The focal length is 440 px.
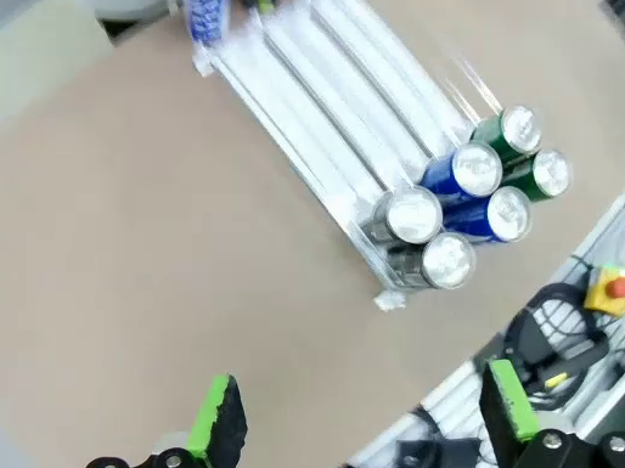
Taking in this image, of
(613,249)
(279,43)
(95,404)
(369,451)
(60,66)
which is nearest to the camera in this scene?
(95,404)

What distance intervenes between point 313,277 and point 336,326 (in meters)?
0.062

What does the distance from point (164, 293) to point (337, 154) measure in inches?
9.91

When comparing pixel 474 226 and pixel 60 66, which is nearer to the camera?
pixel 474 226

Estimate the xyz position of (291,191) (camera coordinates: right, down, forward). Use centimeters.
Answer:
(-2.4, -4.9, 50.1)

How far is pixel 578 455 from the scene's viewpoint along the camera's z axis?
0.083 meters

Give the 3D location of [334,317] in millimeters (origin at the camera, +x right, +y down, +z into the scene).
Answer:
(25, 95, 495)

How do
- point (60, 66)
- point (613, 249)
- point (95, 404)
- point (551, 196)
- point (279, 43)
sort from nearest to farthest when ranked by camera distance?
point (551, 196) → point (95, 404) → point (279, 43) → point (613, 249) → point (60, 66)

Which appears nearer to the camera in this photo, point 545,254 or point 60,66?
point 545,254

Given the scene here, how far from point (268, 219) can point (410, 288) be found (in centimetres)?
17.5

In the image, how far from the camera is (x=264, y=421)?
0.472 metres

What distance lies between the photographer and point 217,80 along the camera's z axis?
503 millimetres

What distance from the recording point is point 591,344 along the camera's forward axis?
659 millimetres

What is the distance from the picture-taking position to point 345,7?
1.761ft

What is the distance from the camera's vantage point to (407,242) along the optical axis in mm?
388

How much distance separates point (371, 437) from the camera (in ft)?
1.598

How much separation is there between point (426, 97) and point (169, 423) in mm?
506

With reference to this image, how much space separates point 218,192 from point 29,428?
0.380 m

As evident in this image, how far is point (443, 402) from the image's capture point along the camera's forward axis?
654 millimetres

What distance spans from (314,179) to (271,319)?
165 millimetres

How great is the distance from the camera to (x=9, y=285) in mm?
442

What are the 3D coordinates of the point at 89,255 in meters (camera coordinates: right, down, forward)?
(-0.255, 0.022, 0.461)

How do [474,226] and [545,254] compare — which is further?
[545,254]
